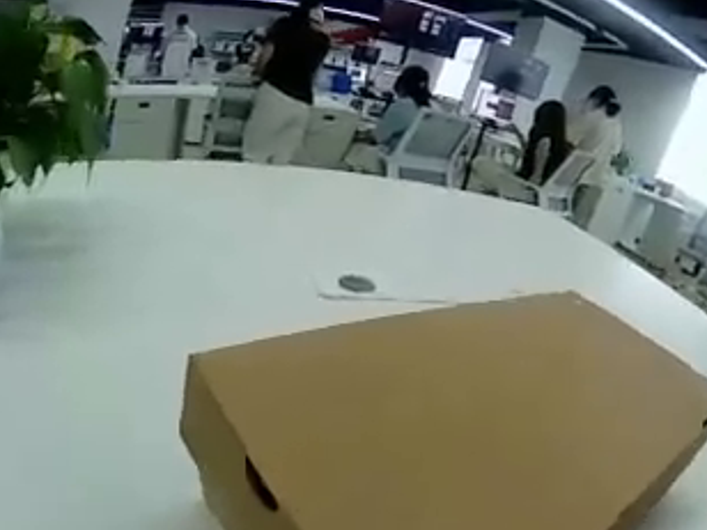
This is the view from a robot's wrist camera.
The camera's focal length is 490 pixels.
need distance the surface at (102, 251) to the surface at (464, 127)
Close to 2.47 meters.
Please report the distance between the lens and the surface at (226, 86).
The depth is 2.74 meters.
From the camera's point of view, is the surface at (285, 102) more than 1 meter away? (Y/N)
Y.
Seen from the camera, which is farther off, the surface at (228, 35) or the surface at (604, 235)?
Farther: the surface at (228, 35)
How much distance separates the camera from the surface at (102, 251)?
About 0.50 meters from the camera.
